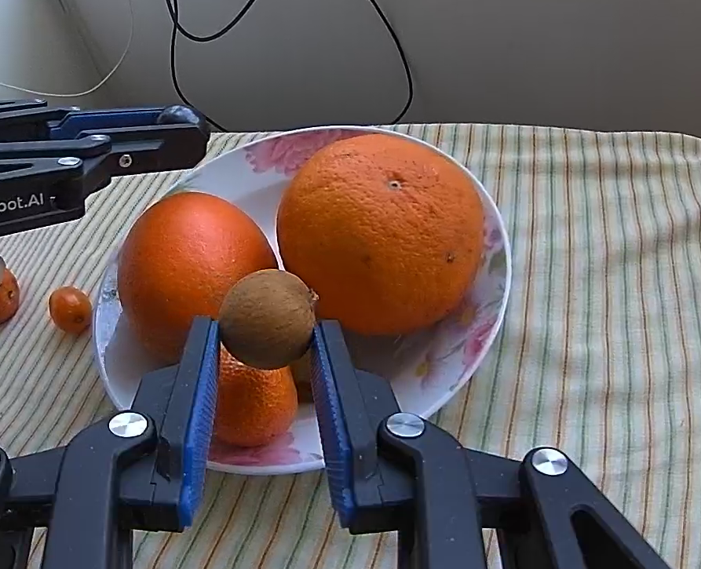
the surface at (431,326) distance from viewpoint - 18.0 centimeters.
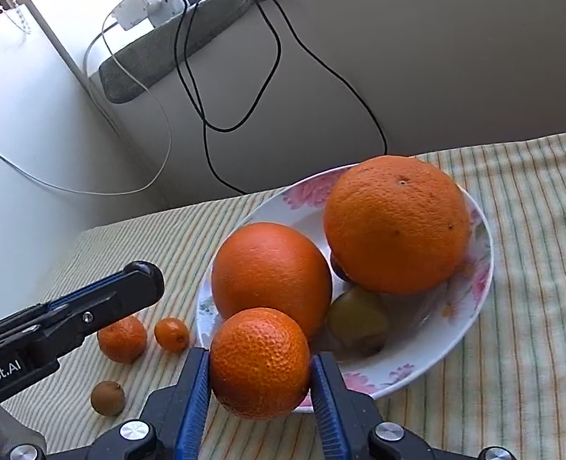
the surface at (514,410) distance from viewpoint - 12.9 centimeters.
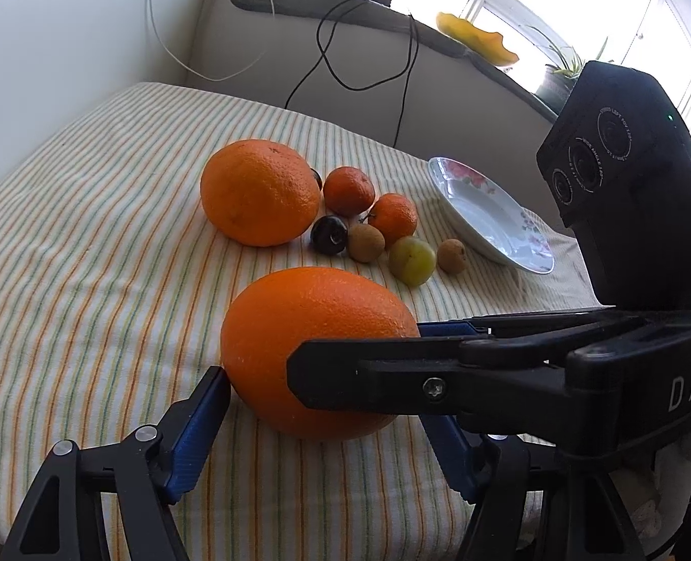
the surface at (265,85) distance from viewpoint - 47.9 centimeters.
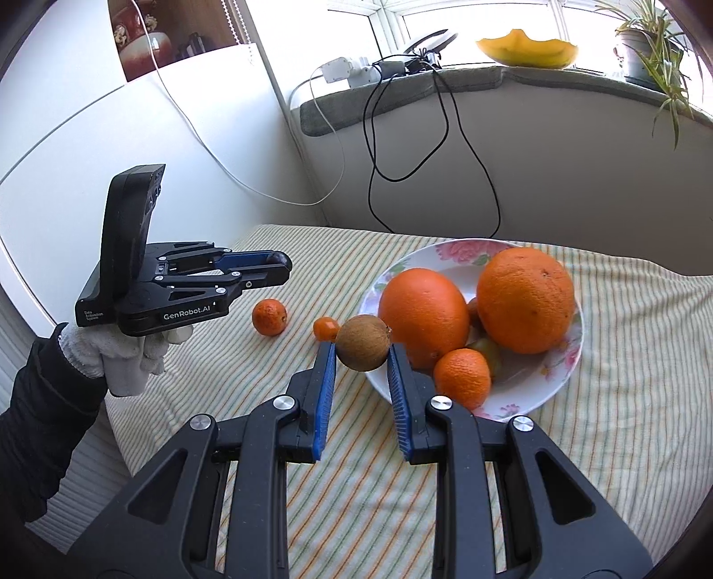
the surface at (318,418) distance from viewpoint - 7.3 centimeters.
